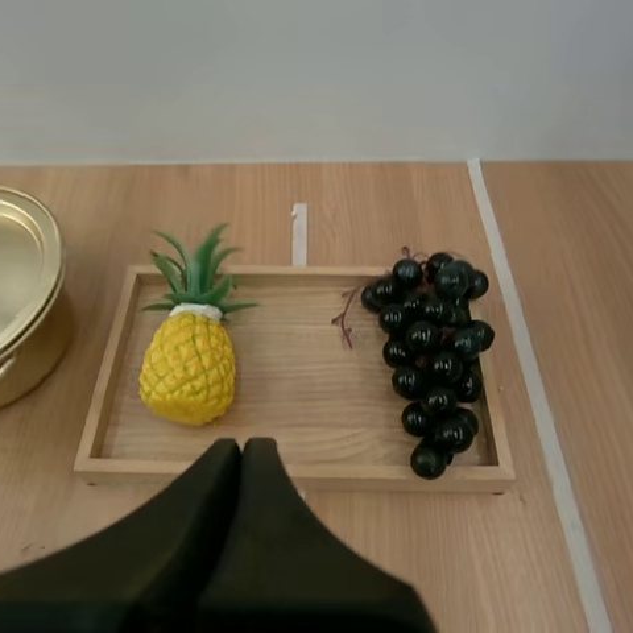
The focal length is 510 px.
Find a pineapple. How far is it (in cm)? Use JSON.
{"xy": [187, 375], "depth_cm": 29.2}
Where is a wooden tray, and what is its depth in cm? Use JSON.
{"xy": [314, 394], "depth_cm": 34.5}
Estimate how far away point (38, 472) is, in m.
0.328
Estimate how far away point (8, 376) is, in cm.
31.3
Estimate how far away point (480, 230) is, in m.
0.437
